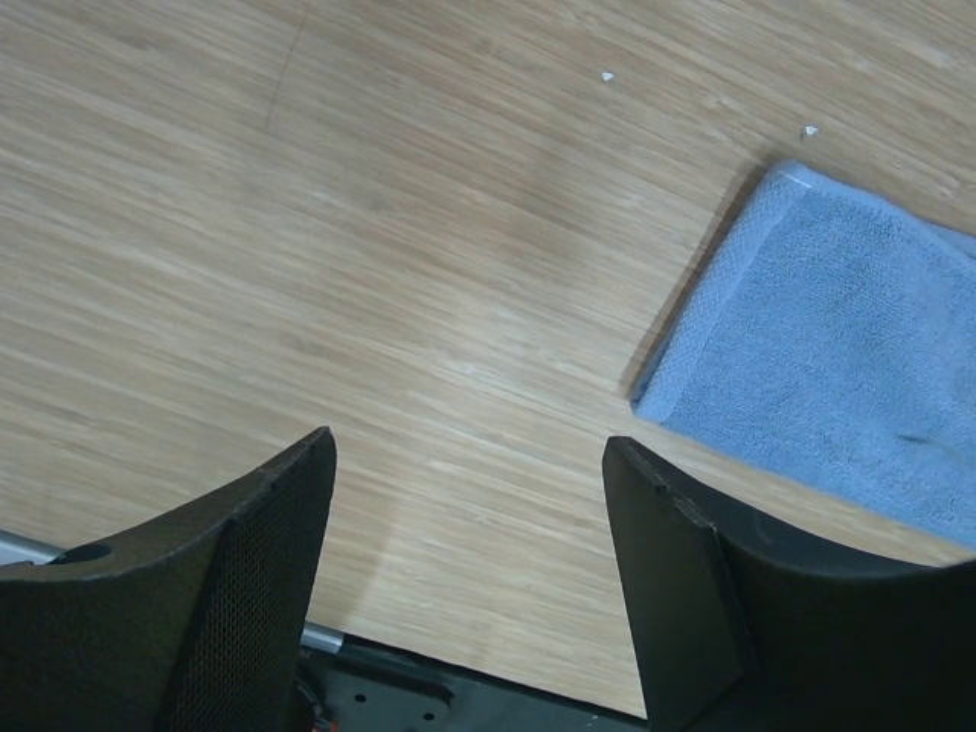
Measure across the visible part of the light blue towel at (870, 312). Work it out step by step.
Real span ≈ 12.6 cm
Opposite edges: (801, 480), (911, 216)
Span in pixels = √((911 − 801)² + (480 − 216)²) = 286 px
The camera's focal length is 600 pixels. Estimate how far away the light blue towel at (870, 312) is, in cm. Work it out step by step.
Distance = focal length × real span / span in pixels = 600 × 12.6 / 286 = 26.4 cm
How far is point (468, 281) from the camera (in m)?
0.249
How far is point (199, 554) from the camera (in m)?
0.074
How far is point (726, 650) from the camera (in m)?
0.078
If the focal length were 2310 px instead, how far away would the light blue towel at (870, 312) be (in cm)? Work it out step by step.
Distance = focal length × real span / span in pixels = 2310 × 12.6 / 286 = 101.8 cm
